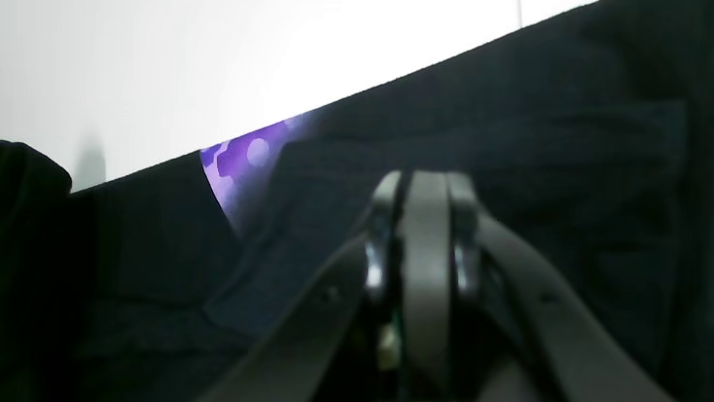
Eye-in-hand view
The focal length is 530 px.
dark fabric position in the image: [638, 183]
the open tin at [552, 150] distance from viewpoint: no open tin in view
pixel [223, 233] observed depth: 264 mm
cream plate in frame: no
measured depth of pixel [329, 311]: 83 mm
